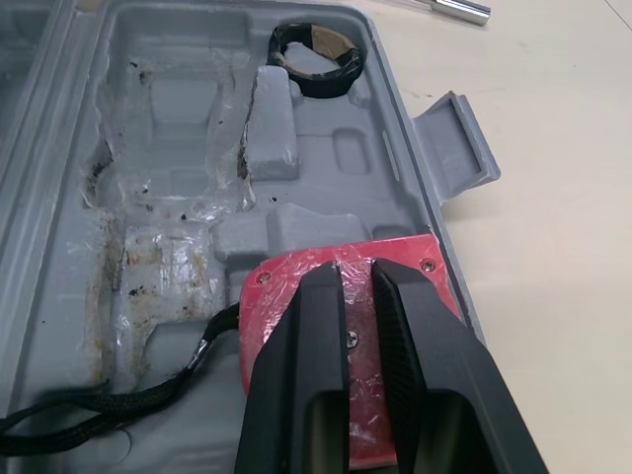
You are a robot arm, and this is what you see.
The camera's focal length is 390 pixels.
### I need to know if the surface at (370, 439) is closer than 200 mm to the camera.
yes

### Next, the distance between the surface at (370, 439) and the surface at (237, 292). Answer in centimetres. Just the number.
6.3

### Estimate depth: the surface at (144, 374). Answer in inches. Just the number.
4.2

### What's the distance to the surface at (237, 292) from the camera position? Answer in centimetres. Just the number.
12.5

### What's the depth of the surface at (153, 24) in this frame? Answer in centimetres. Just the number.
17.6

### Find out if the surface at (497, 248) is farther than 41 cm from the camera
no

